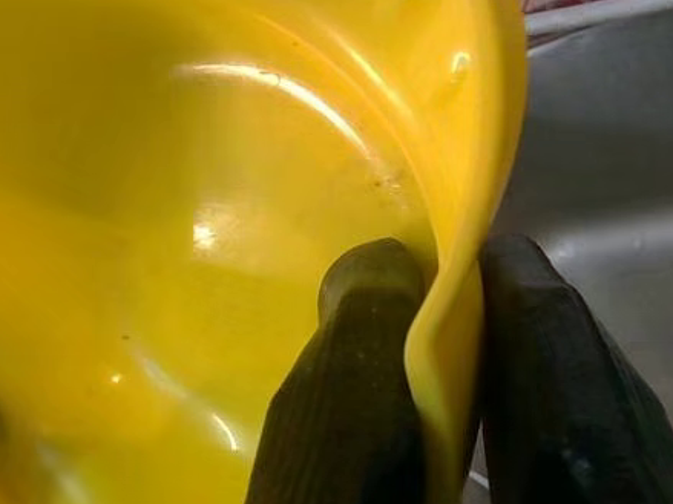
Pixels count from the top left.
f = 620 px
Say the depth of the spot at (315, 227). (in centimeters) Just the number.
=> 11.0
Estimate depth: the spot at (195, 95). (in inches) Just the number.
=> 4.3
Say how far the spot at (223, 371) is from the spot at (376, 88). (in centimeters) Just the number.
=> 6.9
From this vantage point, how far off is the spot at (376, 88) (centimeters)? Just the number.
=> 9.0
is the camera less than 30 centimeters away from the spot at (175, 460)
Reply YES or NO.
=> YES
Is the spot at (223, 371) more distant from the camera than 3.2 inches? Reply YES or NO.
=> YES
